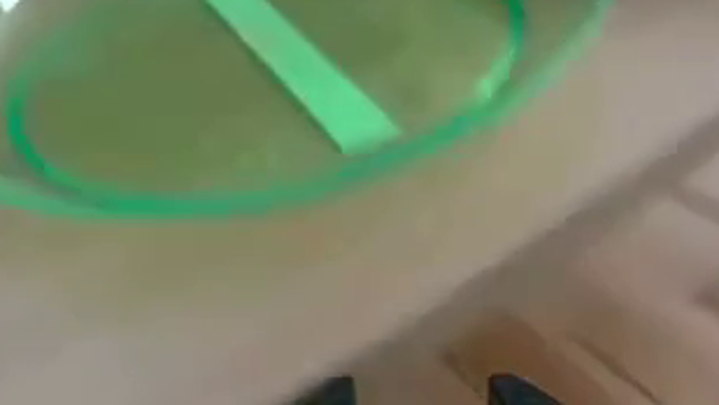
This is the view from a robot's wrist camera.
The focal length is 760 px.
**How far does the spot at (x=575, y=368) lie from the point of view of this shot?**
28.1 cm.

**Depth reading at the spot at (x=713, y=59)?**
15.8 cm.

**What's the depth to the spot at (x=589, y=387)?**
27.4 cm.

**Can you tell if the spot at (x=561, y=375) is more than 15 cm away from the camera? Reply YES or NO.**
YES.

